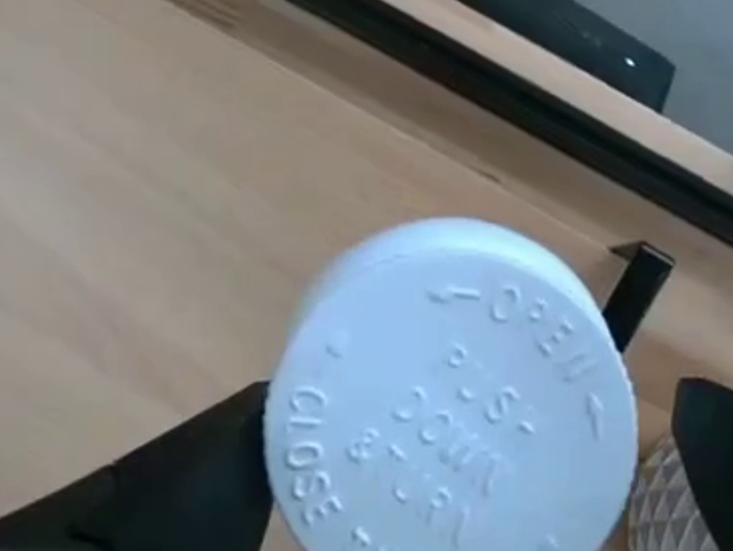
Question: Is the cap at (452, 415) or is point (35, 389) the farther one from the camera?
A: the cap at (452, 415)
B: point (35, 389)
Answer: B: point (35, 389)

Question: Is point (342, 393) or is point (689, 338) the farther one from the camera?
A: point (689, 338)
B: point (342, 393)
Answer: A: point (689, 338)

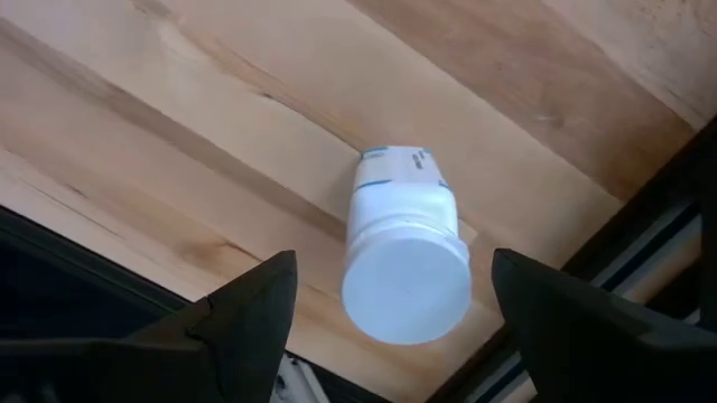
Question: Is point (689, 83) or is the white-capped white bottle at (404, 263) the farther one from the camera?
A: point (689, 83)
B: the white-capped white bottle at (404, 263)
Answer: A: point (689, 83)

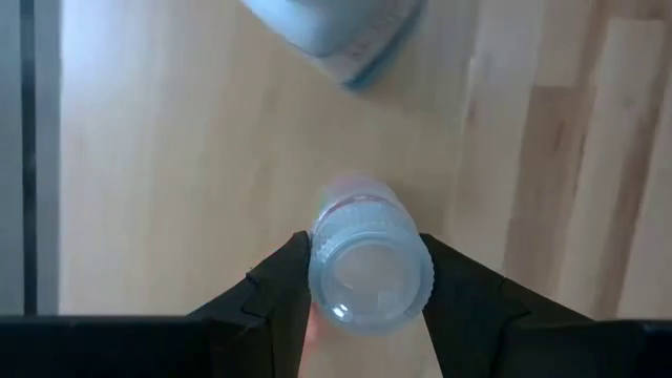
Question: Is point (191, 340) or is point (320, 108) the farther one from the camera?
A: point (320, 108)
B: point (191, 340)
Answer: A: point (320, 108)

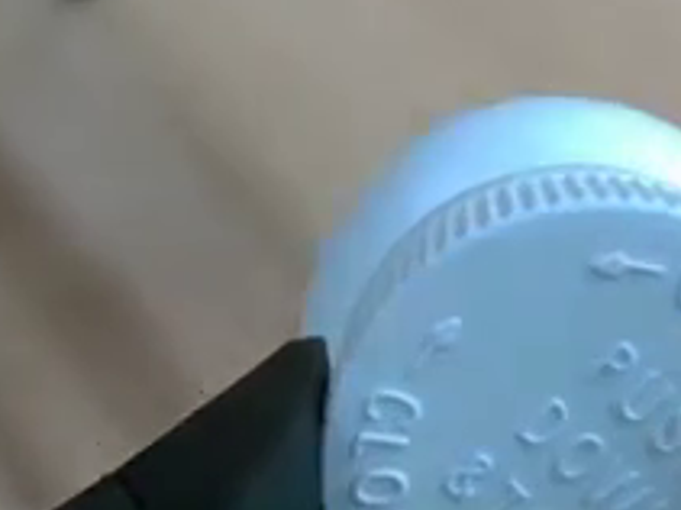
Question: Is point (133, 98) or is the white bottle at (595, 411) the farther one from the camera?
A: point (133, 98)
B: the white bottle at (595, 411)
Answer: A: point (133, 98)

